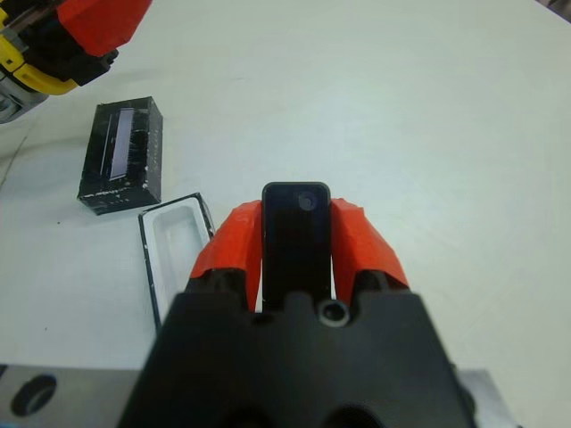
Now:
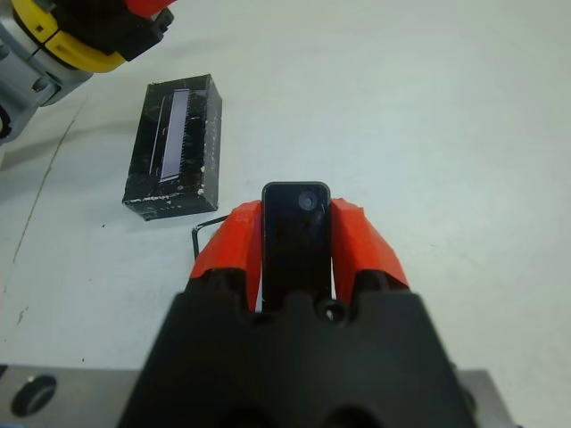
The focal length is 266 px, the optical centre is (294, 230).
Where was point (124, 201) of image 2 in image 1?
[79, 197]
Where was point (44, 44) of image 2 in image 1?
[12, 73]
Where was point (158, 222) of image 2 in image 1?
[108, 215]
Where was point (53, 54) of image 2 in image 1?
[18, 81]
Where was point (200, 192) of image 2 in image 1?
[144, 186]
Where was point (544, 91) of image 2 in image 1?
[405, 107]
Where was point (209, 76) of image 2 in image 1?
[150, 98]
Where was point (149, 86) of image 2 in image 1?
[98, 106]
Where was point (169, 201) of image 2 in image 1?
[118, 194]
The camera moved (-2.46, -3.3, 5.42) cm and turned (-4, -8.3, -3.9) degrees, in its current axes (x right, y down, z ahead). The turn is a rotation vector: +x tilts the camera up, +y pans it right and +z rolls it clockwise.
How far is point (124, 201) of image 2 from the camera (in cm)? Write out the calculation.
Same point in image 1: (79, 197)
Lens distortion: small
With the camera's turn undone = (79, 197) rotated by (4, 8.3, 3.9) degrees = (137, 170)
Shift in y = 170 - 201 = -31 px
Pixels from centre = 170 - 230 = -60 px
Depth = (focal length * move down - pixels from centre * move ahead) / shift = (266 * (-3.3) - (-60) * 5.42) / (-31) = (-877.8 - (-325.2)) / (-31) = -552.6 / (-31) = 17.8 cm
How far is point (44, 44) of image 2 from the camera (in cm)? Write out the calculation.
Same point in image 1: (12, 73)
Lens distortion: too large to triangulate
Depth by eye ~ 14.5 cm
